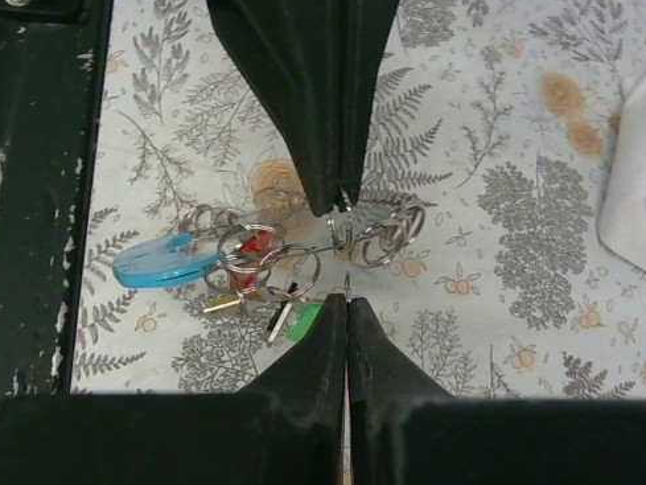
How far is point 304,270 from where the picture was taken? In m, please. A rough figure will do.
0.32m
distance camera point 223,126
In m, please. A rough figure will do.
0.34m
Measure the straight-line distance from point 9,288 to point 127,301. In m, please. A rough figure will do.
0.06m
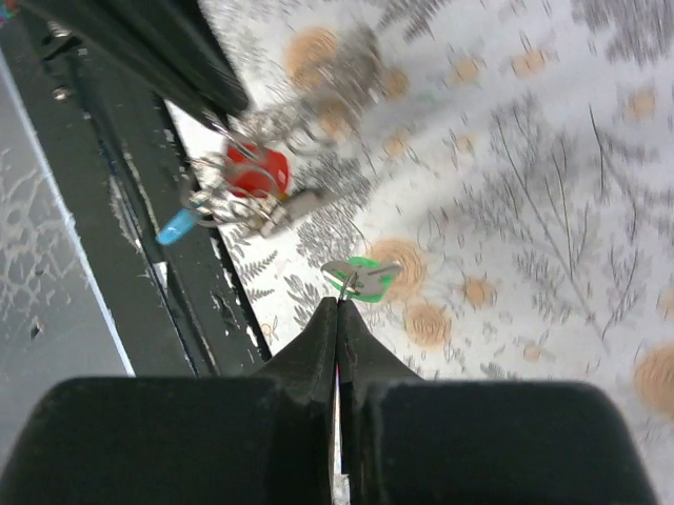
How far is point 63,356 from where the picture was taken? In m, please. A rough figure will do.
0.36m
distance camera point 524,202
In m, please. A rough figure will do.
0.24m
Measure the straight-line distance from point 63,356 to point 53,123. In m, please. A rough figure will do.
0.20m
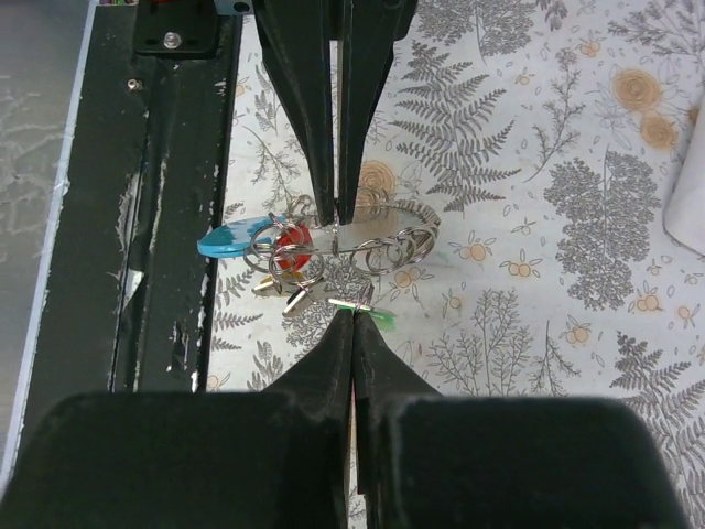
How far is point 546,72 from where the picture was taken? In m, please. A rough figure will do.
0.36m
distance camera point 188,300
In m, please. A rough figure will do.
0.32m
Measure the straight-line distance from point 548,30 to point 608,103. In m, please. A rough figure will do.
0.08m
